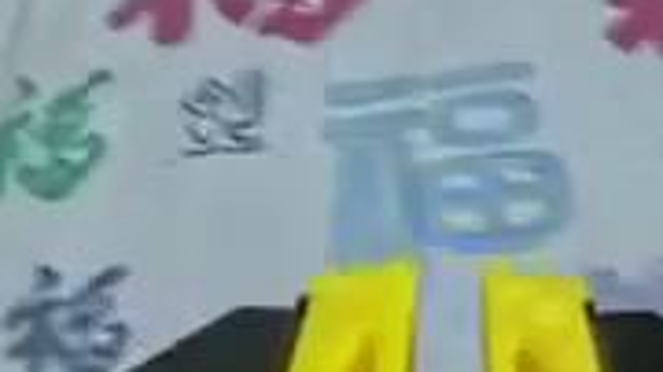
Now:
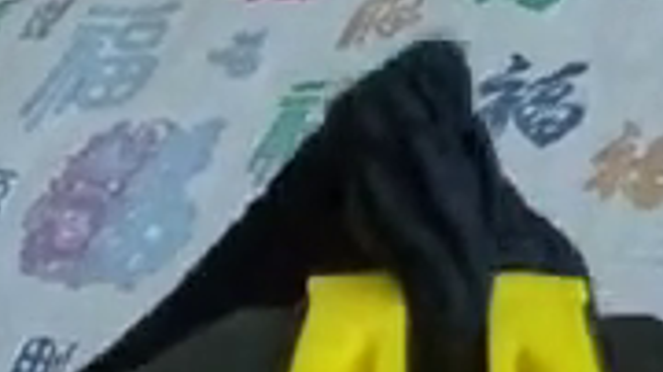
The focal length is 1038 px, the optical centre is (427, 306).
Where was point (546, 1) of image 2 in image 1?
[66, 187]
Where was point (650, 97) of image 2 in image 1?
[200, 301]
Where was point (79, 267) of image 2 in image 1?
out of view
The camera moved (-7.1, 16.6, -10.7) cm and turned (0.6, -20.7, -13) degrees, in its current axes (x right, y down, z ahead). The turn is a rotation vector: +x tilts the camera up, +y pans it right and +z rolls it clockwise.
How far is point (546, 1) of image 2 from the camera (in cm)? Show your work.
In image 1: (66, 187)
Lens distortion: too large to triangulate
Depth ≈ 91.1 cm
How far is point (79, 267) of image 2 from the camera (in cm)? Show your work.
In image 1: out of view, so can't triangulate
Depth ≈ 96.2 cm
